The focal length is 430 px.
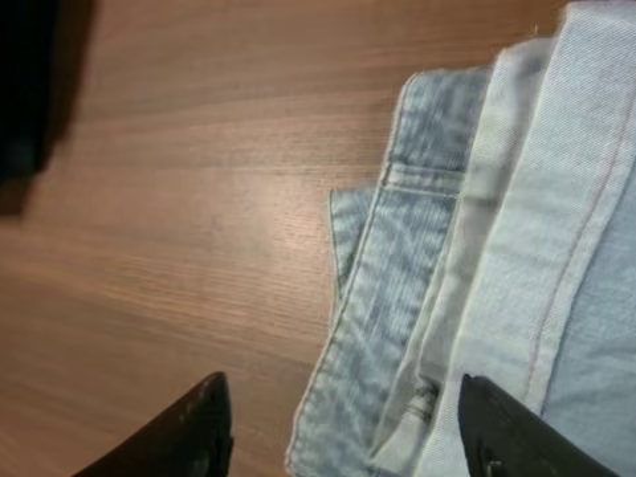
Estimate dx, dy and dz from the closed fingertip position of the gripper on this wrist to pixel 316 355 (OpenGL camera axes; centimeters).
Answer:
(-0.9, -2.9, -13.8)

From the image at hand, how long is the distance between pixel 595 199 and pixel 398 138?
0.083 meters

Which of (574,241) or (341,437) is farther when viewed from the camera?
(341,437)

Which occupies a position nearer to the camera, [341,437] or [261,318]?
[341,437]

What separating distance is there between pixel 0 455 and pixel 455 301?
1.233 ft

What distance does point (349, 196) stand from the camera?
201 mm

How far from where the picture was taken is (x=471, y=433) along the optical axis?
0.087 meters

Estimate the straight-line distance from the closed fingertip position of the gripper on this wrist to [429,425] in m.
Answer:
0.074

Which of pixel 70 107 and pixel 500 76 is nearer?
pixel 500 76

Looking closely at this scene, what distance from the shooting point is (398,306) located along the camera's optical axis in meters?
0.181

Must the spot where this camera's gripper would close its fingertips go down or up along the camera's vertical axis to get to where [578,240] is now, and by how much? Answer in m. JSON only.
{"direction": "up", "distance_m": 0.034}

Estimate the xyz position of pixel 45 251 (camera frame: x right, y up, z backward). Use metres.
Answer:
(-0.215, -0.010, -0.359)

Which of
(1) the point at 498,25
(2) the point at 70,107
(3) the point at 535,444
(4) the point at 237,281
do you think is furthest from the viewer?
(2) the point at 70,107

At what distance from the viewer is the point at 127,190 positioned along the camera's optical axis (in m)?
0.323

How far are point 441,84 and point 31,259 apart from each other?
350 mm

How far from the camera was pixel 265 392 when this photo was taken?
0.245 m

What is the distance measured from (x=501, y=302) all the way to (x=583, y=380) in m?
0.039

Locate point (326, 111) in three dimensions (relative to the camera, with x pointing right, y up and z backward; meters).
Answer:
(0.006, 0.074, -0.251)

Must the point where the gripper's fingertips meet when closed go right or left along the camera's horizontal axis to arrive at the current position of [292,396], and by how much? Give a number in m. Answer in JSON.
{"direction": "left", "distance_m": 0.022}

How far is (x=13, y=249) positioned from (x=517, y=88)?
0.405 meters

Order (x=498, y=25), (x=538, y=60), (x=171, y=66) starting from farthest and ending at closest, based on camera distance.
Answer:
(x=171, y=66) > (x=498, y=25) > (x=538, y=60)

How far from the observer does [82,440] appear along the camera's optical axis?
309 mm

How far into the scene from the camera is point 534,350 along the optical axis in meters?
0.147

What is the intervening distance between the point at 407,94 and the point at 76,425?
1.026 feet

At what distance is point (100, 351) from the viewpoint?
12.34 inches

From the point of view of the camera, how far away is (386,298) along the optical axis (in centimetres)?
18.3

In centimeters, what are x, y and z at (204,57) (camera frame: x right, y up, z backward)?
(-7.8, 12.6, -30.5)
